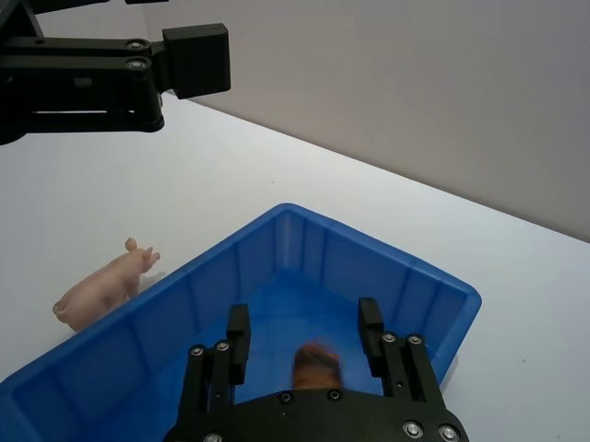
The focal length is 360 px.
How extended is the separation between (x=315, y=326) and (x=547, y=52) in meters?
0.35

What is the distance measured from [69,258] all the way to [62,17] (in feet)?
1.60

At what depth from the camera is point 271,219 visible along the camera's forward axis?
310mm

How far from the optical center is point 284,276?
0.35 m

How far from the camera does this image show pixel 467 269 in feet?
1.22

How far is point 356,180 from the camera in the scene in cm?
50.1

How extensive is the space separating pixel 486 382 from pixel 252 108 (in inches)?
21.04

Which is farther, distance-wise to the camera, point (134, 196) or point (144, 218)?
point (134, 196)

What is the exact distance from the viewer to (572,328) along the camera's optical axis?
1.042 feet

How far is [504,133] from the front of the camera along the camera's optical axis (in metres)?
0.42

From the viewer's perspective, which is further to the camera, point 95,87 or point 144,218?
point 144,218

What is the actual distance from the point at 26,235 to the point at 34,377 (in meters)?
0.27

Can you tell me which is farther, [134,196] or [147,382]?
[134,196]

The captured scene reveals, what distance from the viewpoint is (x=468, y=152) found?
45.3cm

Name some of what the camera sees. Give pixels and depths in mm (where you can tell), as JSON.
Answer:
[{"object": "pig", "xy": [102, 288], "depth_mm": 273}, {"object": "lion", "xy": [315, 366]}]

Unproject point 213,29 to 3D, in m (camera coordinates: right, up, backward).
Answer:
(-0.024, 0.058, -0.108)

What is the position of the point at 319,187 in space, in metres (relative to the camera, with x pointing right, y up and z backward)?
(0.035, 0.045, -0.487)

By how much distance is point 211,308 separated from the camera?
0.29 metres
